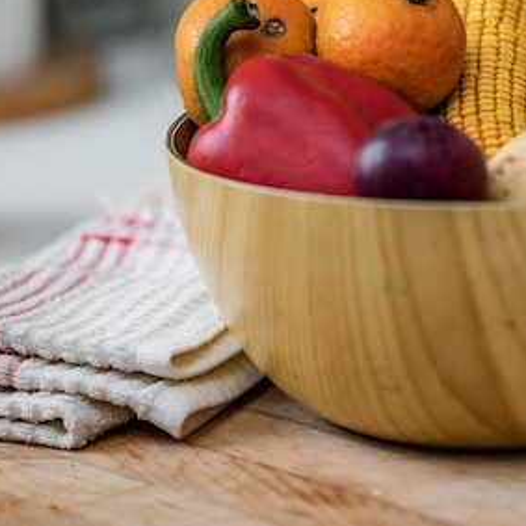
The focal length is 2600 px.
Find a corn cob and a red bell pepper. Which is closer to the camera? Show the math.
Corn cob: pixel (500, 41), depth ≈ 118.6 cm
Red bell pepper: pixel (283, 116), depth ≈ 106.9 cm
Depths: 106.9 < 118.6
Closer to the camera: red bell pepper
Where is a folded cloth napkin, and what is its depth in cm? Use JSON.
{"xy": [65, 342], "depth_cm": 113.9}
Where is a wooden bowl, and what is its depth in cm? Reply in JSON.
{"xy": [491, 300], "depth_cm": 101.1}
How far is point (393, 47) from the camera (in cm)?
112.9
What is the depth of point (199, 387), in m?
1.132
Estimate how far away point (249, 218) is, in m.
1.043
